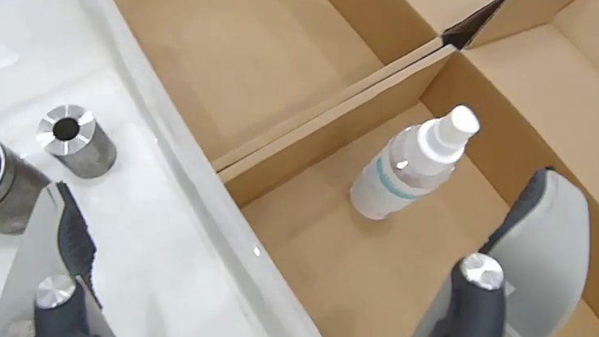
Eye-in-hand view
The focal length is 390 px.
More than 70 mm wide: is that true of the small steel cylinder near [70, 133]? No
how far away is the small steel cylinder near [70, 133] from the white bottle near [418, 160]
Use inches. Around 9.0 in
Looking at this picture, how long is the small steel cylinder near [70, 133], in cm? Around 5.6 cm
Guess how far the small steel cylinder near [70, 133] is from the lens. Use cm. Around 26.2 cm
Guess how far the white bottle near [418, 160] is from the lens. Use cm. Around 20.9 cm
